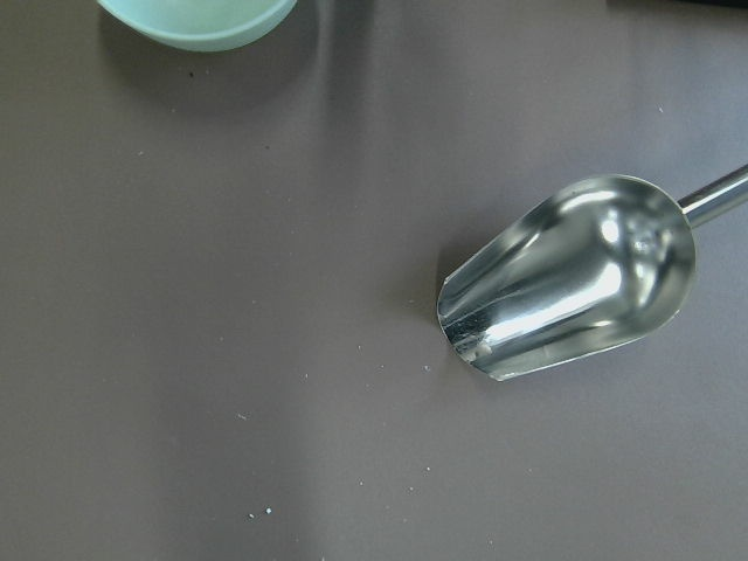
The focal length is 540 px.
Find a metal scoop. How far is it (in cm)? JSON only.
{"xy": [572, 274], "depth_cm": 32.1}
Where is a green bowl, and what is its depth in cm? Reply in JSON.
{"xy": [199, 18], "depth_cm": 32.8}
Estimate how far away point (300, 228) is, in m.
0.34
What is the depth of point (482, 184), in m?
0.34
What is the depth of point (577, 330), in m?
0.33
